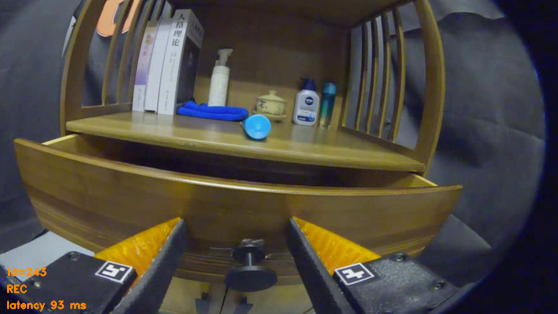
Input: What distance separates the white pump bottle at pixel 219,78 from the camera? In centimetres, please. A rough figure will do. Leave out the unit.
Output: 45
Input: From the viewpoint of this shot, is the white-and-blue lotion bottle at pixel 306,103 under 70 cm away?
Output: yep
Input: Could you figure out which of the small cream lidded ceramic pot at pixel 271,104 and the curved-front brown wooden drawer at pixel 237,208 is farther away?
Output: small cream lidded ceramic pot
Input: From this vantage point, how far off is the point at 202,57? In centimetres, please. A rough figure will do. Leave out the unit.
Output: 46
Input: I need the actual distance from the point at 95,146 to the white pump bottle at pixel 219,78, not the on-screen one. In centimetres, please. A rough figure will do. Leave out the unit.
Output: 34
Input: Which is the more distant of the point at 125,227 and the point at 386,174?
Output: point at 386,174
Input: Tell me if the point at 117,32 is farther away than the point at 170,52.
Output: nope
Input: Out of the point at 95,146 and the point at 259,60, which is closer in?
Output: point at 95,146
